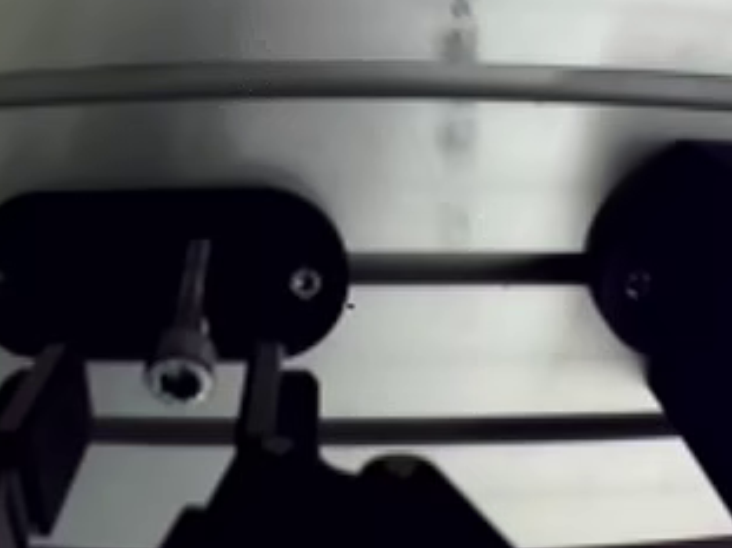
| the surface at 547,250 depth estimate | 0.24 meters |
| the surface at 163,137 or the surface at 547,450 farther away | The surface at 547,450 |
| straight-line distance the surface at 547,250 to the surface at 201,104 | 0.10 meters |
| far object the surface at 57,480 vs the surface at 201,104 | The surface at 201,104 |
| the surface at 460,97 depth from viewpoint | 0.22 meters |
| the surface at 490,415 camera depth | 0.26 meters |
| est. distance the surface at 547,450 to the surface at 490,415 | 0.02 meters |
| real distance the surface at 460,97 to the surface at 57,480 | 0.13 meters |
